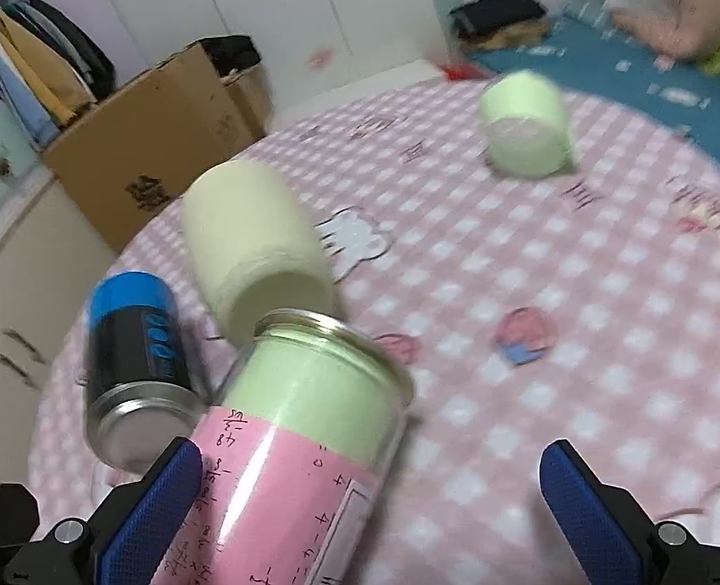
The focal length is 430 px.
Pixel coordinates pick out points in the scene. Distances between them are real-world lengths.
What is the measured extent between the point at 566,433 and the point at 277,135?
444 mm

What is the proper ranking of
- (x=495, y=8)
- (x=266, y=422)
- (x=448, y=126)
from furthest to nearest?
1. (x=495, y=8)
2. (x=448, y=126)
3. (x=266, y=422)

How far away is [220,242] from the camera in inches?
7.78

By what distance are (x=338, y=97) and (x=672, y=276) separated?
150.3 cm

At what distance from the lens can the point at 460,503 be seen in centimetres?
14.3

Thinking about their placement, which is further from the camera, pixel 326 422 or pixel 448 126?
pixel 448 126

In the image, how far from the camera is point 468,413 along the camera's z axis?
0.548 feet

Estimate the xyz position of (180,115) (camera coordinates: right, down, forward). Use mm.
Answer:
(-425, -426, 884)

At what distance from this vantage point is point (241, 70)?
1285 mm

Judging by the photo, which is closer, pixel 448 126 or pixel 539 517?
pixel 539 517

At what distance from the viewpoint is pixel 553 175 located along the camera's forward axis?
0.832ft

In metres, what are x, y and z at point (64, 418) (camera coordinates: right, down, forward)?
(-0.234, 0.094, 0.265)

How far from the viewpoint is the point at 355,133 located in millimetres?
396

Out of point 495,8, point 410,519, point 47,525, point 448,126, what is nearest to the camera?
point 410,519

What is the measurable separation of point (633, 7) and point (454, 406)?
5.218 feet

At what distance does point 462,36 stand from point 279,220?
57.06 inches

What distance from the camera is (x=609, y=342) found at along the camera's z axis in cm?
16.3

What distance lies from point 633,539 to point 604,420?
92mm

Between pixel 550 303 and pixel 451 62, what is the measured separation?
1.627 m

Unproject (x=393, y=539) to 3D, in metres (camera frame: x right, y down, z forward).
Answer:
(0.012, 0.093, 0.141)

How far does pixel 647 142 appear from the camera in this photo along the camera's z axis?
9.65 inches

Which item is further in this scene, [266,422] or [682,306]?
[682,306]

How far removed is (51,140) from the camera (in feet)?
3.143
